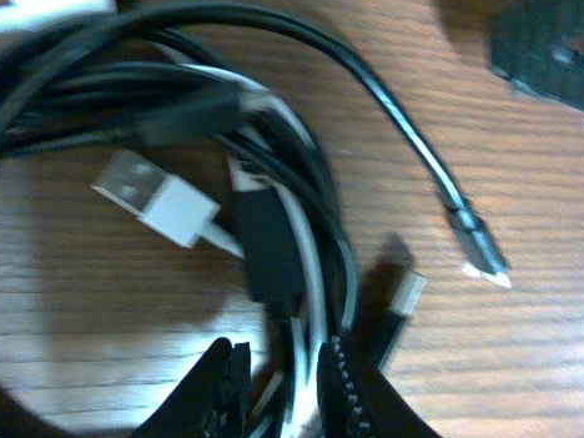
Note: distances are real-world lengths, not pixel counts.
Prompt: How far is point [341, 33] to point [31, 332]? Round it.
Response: 4 in.

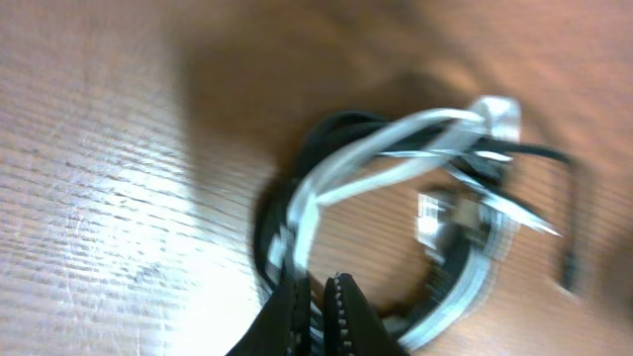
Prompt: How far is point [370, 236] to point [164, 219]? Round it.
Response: 3 in.

